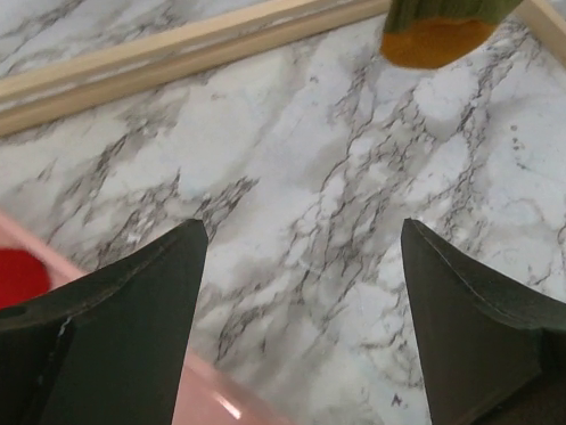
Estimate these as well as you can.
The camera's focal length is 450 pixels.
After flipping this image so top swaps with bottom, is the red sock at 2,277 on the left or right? left
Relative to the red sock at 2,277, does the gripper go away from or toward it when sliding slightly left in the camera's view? toward
